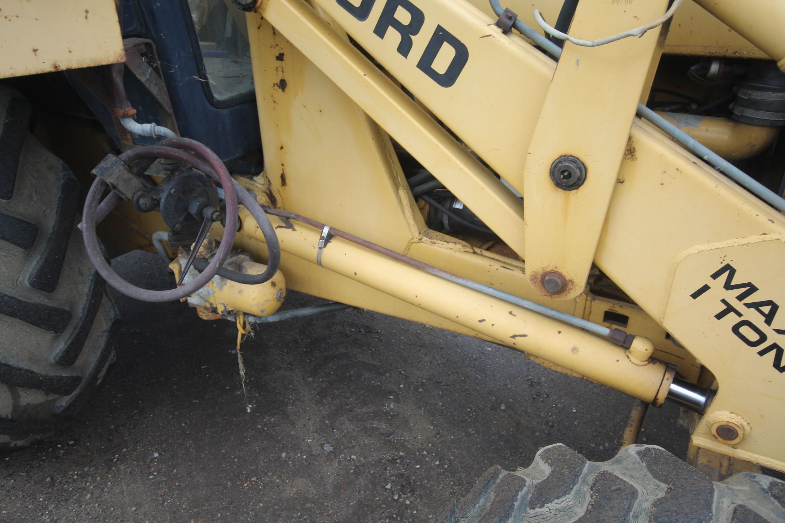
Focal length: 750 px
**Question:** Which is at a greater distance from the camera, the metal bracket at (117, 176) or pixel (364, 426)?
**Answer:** Pixel (364, 426)

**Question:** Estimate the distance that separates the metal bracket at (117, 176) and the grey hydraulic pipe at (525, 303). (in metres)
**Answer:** About 0.97 m

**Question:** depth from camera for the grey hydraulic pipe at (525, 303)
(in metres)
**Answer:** About 1.70 m

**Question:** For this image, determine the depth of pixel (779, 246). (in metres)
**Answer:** About 1.36 m

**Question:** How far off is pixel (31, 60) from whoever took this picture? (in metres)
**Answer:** About 1.53 m

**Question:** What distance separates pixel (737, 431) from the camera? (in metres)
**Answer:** About 1.52 m

